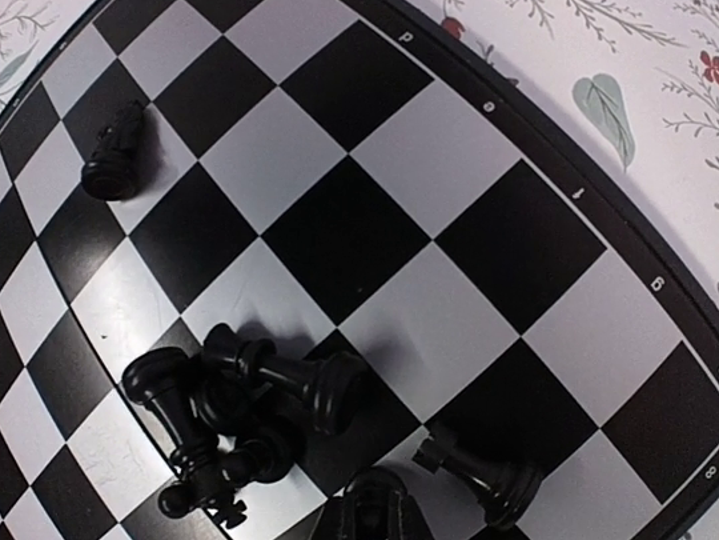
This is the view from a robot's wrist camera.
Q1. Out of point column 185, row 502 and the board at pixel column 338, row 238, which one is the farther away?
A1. The board at pixel column 338, row 238.

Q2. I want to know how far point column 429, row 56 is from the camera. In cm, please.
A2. 11.6 cm.

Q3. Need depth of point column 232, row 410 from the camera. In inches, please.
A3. 4.0 in.

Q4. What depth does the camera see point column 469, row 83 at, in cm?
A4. 11.3 cm.

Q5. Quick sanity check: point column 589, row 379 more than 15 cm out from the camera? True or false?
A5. False.

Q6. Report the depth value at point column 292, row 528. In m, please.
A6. 0.106 m.

